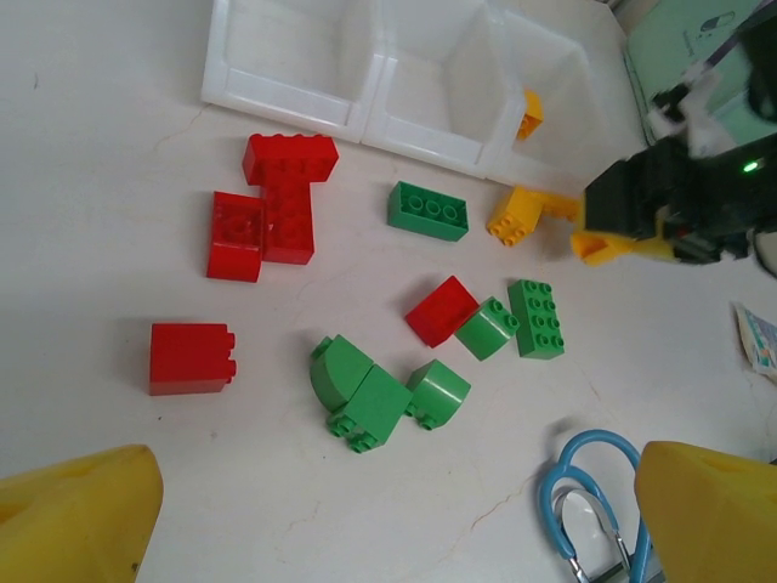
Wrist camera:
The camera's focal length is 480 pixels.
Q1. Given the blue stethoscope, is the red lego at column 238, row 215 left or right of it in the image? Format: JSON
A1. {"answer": "left"}

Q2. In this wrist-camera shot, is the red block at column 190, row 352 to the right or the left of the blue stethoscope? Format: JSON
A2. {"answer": "left"}

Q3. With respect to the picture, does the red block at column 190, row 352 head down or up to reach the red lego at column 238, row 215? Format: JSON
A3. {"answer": "up"}

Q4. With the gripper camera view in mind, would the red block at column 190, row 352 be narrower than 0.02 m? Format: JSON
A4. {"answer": false}

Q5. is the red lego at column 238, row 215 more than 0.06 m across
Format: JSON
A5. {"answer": false}

